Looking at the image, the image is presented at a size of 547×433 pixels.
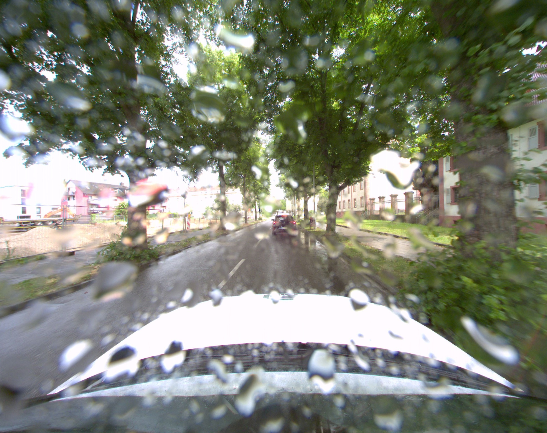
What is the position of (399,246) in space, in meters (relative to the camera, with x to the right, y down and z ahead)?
(5.28, 1.25, 8.69)

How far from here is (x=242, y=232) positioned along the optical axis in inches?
822

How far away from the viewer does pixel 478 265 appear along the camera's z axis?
270 centimetres

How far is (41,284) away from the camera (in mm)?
5230

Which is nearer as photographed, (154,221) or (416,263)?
(416,263)

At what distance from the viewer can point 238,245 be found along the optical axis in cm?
1122

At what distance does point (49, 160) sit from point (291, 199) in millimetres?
53037

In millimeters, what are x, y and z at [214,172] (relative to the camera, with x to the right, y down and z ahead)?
(-6611, -4823, 23609)

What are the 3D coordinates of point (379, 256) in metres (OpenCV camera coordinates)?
(3.49, 1.30, 6.83)

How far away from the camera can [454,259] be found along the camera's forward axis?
116 inches

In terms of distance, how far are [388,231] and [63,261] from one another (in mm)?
16591

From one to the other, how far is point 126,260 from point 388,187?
39.8m

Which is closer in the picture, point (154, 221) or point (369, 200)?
point (369, 200)

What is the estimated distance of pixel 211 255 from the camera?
8.82 m

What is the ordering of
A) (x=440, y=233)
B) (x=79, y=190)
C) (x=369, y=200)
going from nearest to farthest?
(x=440, y=233) < (x=369, y=200) < (x=79, y=190)

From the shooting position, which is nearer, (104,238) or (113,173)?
(113,173)

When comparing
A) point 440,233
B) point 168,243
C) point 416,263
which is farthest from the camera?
point 168,243

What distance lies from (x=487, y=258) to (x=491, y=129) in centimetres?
176

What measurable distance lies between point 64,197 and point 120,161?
291ft

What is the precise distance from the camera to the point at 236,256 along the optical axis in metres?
8.17

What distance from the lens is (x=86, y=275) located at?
5849 mm

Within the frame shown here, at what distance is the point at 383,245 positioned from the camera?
9.14 meters

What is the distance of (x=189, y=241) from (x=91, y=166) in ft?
22.3
